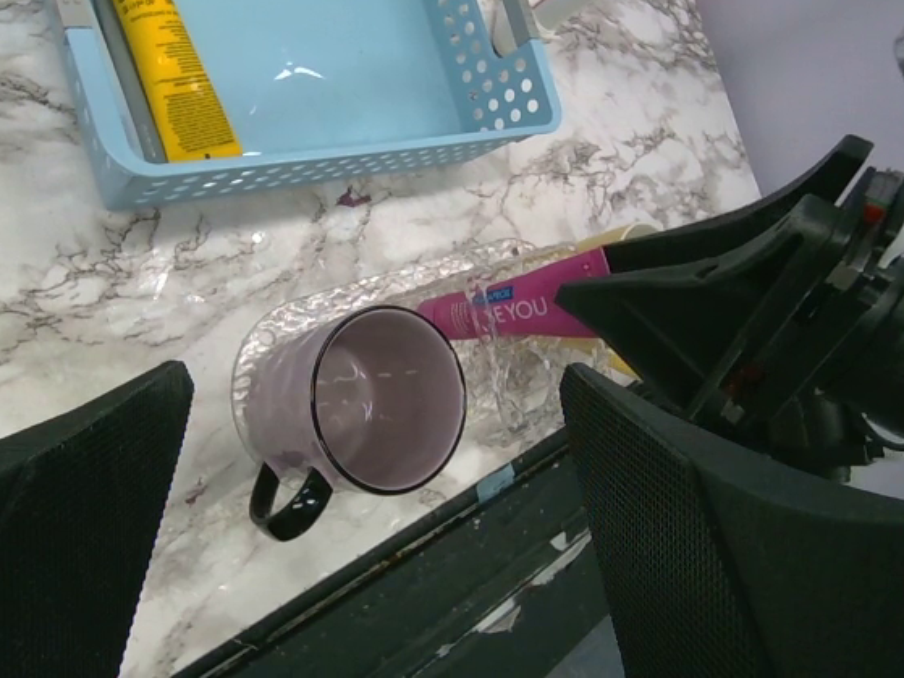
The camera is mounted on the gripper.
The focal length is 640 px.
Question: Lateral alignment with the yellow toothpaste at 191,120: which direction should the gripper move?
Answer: Left.

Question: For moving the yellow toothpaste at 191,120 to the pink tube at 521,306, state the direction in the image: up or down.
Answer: Down.

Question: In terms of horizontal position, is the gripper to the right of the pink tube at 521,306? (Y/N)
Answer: N.

